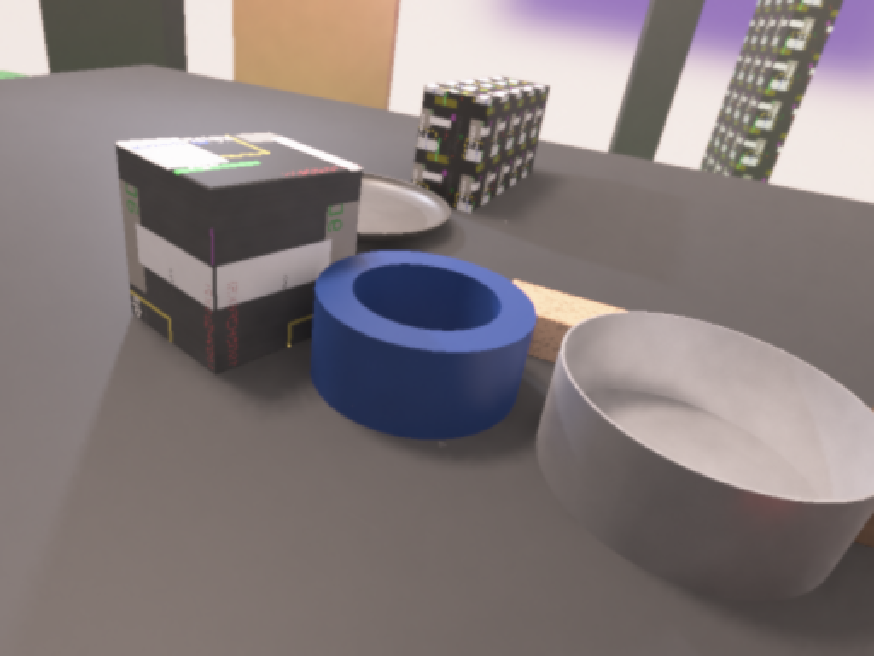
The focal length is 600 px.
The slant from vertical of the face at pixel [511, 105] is 1°.
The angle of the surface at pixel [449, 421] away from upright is 0°.
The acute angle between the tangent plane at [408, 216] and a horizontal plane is 0°.
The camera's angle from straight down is 62°.
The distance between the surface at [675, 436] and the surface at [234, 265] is 0.233 metres.
